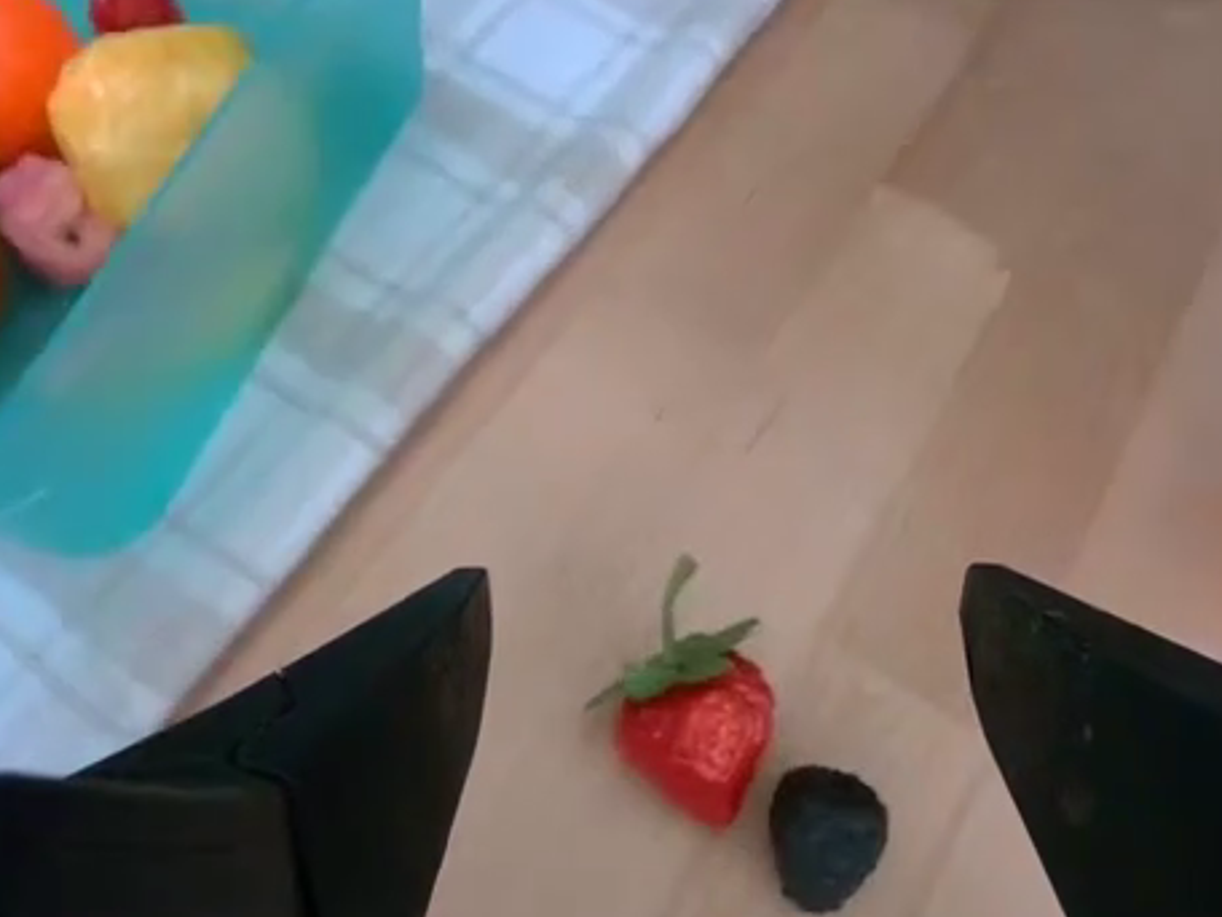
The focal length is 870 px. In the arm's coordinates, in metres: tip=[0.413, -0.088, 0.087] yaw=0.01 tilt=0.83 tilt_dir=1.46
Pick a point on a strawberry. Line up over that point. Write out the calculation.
Strawberry: at (698, 733)
Going straight down, the gripper lands at: (635, 716)
Error right in the picture ≈ 0.011 m
Error up in the picture ≈ -0.004 m
Picture right, in the arm's axes = (cos(yaw), sin(yaw)) = (cos(0.01), sin(0.01)) = (1.000, 0.010)
Picture up, in the arm's axes = (-sin(yaw), cos(yaw)) = (-0.010, 1.000)
Move = error right × picture right + error up × picture up = 0.011 × (1.000, 0.010) + (-0.004) × (-0.010, 1.000) = (0.011, -0.004) m
New position = tip + move = (0.413, -0.088) + (0.011, -0.004) = (0.424, -0.092) m
Length of the move = √(0.011² + (-0.004)²) = 0.012 m
Lined up before moving (within 0.02 m)? 0.012 < 0.02, so yes
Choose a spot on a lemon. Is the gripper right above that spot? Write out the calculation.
Lemon: at (143, 111)
Going straight down, the gripper lands at: (635, 716)
Error right in the picture ≈ -0.113 m
Error up in the picture ≈ 0.122 m
Picture right, in the arm's axes = (cos(yaw), sin(yaw)) = (cos(0.01), sin(0.01)) = (1.000, 0.010)
Picture up, in the arm's axes = (-sin(yaw), cos(yaw)) = (-0.010, 1.000)
Move = error right × picture right + error up × picture up = -0.113 × (1.000, 0.010) + 0.122 × (-0.010, 1.000) = (-0.114, 0.121) m
New position = tip + move = (0.413, -0.088) + (-0.114, 0.121) = (0.299, 0.033) m
Length of the move = √((-0.114)² + 0.121²) = 0.166 m
Lined up (within 0.02 m)? 0.166 ≥ 0.02, so no
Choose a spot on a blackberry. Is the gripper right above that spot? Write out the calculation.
Blackberry: at (826, 835)
Going straight down, the gripper lands at: (635, 716)
Error right in the picture ≈ 0.038 m
Error up in the picture ≈ -0.021 m
Picture right, in the arm's axes = (cos(yaw), sin(yaw)) = (cos(0.01), sin(0.01)) = (1.000, 0.010)
Picture up, in the arm's axes = (-sin(yaw), cos(yaw)) = (-0.010, 1.000)
Move = error right × picture right + error up × picture up = 0.038 × (1.000, 0.010) + (-0.021) × (-0.010, 1.000) = (0.038, -0.021) m
New position = tip + move = (0.413, -0.088) + (0.038, -0.021) = (0.451, -0.109) m
Length of the move = √(0.038² + (-0.021)²) = 0.043 m
Lined up (within 0.02 m)? 0.043 ≥ 0.02, so no
